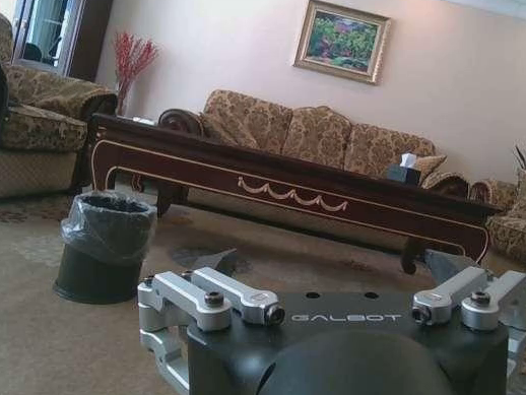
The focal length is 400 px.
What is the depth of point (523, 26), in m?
3.780
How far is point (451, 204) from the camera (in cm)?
163.4
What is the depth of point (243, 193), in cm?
163.3
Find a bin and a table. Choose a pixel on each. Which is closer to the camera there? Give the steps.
Bin: at (103, 245), depth ≈ 107.8 cm
Table: at (277, 179), depth ≈ 163.1 cm
Compare the depths: 107.8 < 163.1
Closer: bin
